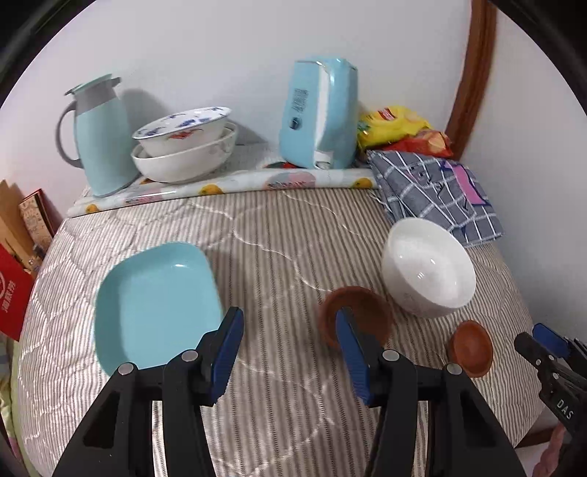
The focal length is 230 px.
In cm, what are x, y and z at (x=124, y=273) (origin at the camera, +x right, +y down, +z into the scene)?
(-19.1, 2.2, 21.0)

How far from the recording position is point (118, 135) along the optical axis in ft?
0.934

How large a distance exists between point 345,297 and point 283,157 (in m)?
0.304

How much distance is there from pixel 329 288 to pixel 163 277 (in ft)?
0.627

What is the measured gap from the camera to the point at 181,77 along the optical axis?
31.5 cm

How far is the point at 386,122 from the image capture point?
0.382 metres

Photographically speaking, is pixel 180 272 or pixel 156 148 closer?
pixel 180 272

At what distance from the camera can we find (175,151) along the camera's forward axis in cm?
28.5

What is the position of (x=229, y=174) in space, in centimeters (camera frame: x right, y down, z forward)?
(-10.1, -13.5, 35.2)

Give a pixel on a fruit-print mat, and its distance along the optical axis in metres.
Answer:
(228, 185), 0.328 metres

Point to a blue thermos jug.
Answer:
(97, 136)

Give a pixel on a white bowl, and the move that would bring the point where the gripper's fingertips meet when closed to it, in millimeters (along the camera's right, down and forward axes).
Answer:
(427,266), offset (178, -20, 121)

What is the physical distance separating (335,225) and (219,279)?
0.174 metres

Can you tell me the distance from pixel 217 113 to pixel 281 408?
48.0 centimetres

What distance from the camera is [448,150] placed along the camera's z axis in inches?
12.73

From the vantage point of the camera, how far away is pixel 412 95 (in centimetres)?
40.2

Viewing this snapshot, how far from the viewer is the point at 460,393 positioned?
0.049 m

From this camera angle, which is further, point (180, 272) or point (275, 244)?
point (275, 244)

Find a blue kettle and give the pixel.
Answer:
(319,114)

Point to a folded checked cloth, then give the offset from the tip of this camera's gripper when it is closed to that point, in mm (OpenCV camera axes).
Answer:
(437, 195), offset (255, -139, 191)

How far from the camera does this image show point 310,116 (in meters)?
0.310

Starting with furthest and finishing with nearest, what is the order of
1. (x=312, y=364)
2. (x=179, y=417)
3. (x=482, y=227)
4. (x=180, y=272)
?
(x=482, y=227) > (x=180, y=272) > (x=312, y=364) > (x=179, y=417)

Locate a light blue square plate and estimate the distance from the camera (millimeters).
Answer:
[154,305], 212 millimeters
